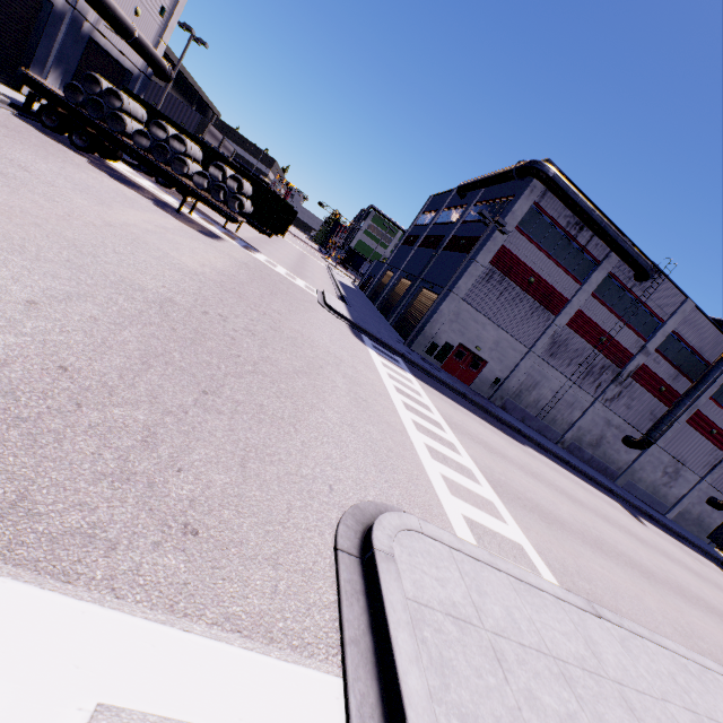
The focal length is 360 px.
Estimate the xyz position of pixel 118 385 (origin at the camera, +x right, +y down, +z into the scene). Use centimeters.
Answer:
(-311, 31, 461)

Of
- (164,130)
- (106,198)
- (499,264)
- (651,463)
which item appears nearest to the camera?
(106,198)

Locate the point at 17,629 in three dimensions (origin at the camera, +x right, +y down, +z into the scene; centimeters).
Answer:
(-211, 164, 221)

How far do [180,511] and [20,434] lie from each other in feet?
5.14

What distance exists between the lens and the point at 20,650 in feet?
7.05

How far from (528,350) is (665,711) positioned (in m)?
24.4

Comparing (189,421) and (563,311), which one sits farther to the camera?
(563,311)

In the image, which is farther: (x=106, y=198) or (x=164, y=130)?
(x=164, y=130)

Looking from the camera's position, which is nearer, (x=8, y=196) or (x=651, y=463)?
(x=8, y=196)

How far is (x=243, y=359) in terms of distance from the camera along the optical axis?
25.0 feet

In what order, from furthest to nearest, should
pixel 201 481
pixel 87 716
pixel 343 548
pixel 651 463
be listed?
1. pixel 651 463
2. pixel 343 548
3. pixel 201 481
4. pixel 87 716

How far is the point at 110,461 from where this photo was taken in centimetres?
361

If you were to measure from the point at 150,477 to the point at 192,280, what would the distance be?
25.2 feet

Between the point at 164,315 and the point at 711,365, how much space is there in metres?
38.3

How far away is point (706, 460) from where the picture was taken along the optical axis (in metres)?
33.8

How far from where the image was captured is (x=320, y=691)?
2.95 m

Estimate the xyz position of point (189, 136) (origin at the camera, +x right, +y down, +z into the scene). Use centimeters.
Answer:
(-1043, -1365, 2189)

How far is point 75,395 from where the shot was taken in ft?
13.3

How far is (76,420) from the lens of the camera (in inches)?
149

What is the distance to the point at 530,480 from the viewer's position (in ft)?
46.7

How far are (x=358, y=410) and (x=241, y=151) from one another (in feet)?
286

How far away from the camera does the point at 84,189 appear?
37.4ft

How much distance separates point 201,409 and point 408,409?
8.09 m
